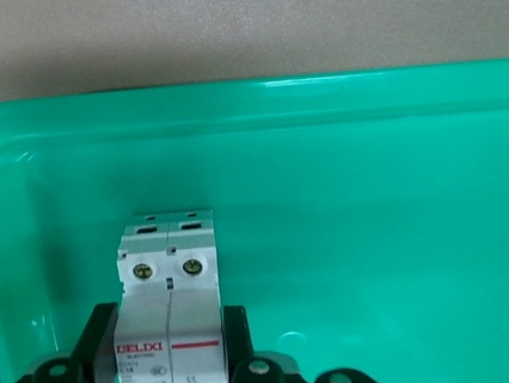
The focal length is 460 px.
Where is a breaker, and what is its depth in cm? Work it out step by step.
Location: (170, 339)
Edges: (115, 336), (222, 326)
Size in the image = √((222 − 115)² + (336 − 326)²) = 107 px
Real size ≈ 3.4 cm
Distance from the camera = focal length × real size / size in the image = 460 × 3.4 / 107 = 14.6 cm
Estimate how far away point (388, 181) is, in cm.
20.2
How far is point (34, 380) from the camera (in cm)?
11.4
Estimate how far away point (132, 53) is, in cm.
18.7
